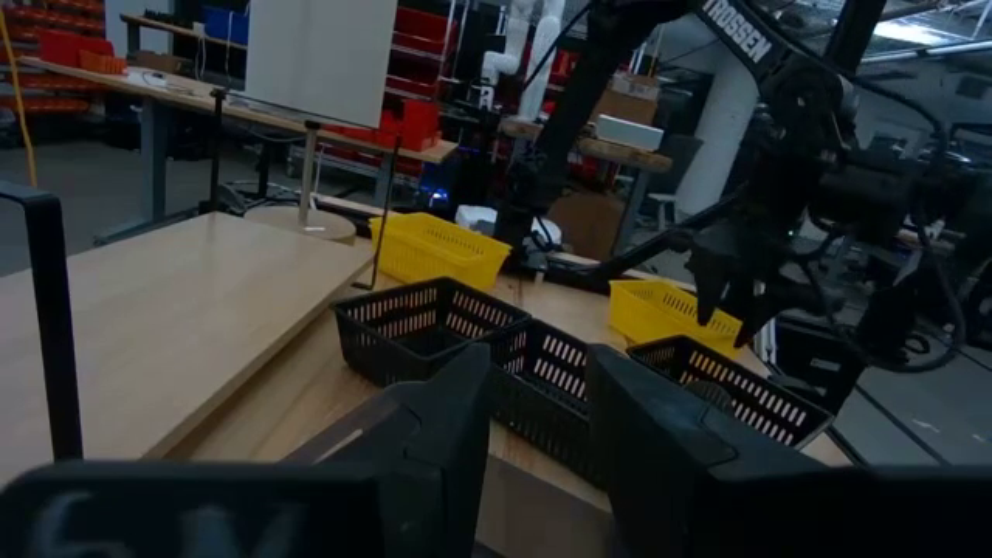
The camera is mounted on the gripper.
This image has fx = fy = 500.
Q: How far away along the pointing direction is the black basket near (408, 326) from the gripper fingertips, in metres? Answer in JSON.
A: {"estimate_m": 0.369}
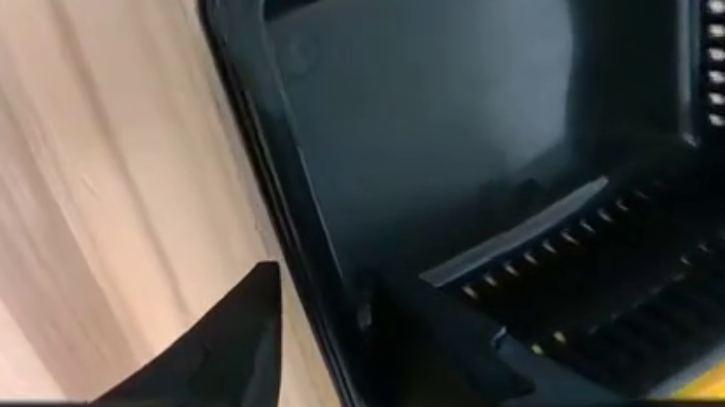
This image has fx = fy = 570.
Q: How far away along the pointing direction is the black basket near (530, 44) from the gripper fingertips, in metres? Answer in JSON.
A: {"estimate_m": 0.093}
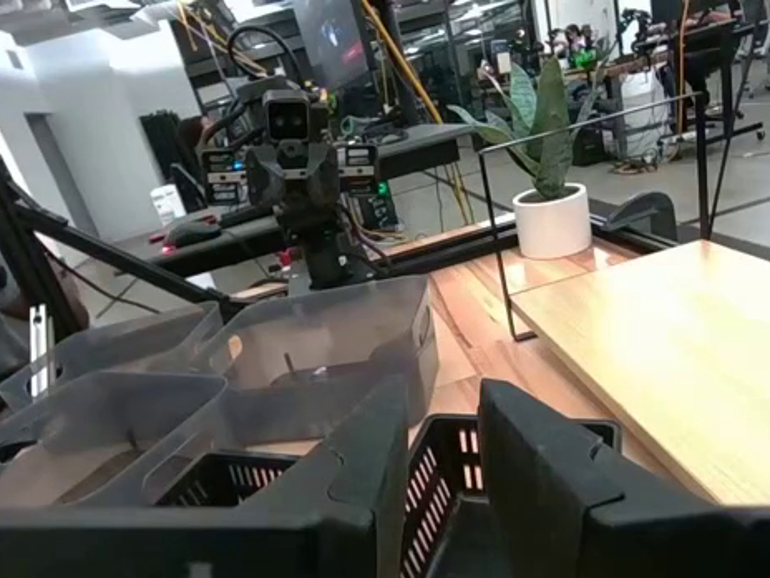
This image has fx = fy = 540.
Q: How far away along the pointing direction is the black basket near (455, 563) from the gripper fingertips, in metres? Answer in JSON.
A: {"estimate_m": 0.134}
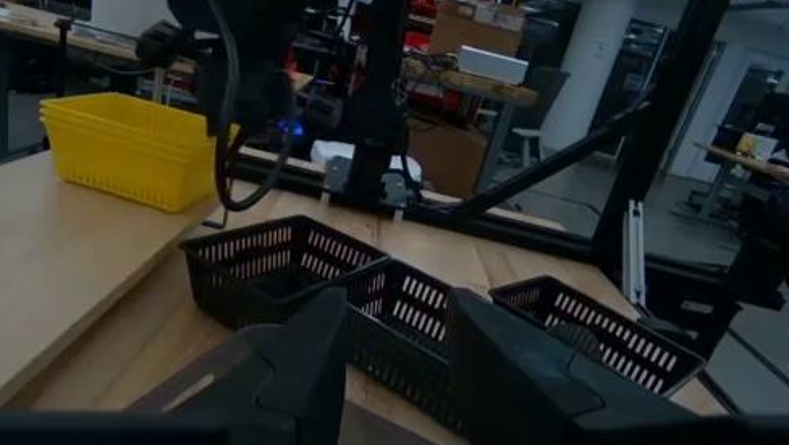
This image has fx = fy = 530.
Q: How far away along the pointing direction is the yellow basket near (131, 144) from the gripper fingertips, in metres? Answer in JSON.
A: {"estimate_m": 0.362}
